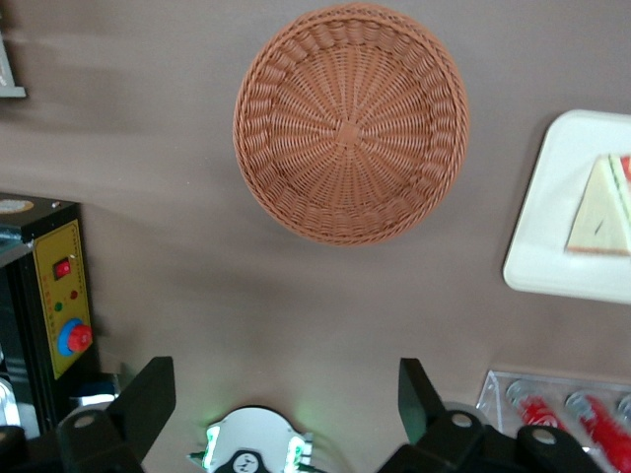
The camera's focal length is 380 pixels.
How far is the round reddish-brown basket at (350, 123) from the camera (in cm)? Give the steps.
True span ~ 28.8 cm
Opposite edges: (234, 124), (467, 124)
Apparent span = 467 - 234 = 233 px
Distance = focal length * true span / apparent span = 380 * 28.8 / 233 = 47.0 cm
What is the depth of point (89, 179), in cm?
57.6
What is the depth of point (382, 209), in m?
0.55
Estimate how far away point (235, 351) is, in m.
0.68
